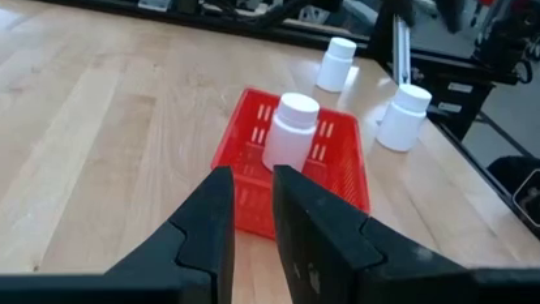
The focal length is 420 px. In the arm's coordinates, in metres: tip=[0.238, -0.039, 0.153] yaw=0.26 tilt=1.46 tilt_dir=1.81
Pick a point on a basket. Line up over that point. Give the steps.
Basket: at (333, 167)
Going straight down, the gripper lands: below the picture
Error right in the picture ≈ 0.133 m
Error up in the picture ≈ 0.241 m
Picture right, in the arm's axes = (cos(yaw), sin(yaw)) = (cos(0.26), sin(0.26)) = (0.966, 0.257)
Picture up, in the arm's axes = (-sin(yaw), cos(yaw)) = (-0.257, 0.966)
Move = error right * picture right + error up * picture up = 0.133 * (0.966, 0.257) + 0.241 * (-0.257, 0.966) = (0.067, 0.267) m
Target = tip + move = (0.238, -0.039) + (0.067, 0.267) = (0.305, 0.228) m
Length of the move = sqrt(0.067^2 + 0.267^2) = 0.275 m
Already lined up (within 0.02 m)? 0.275 >= 0.02, so no
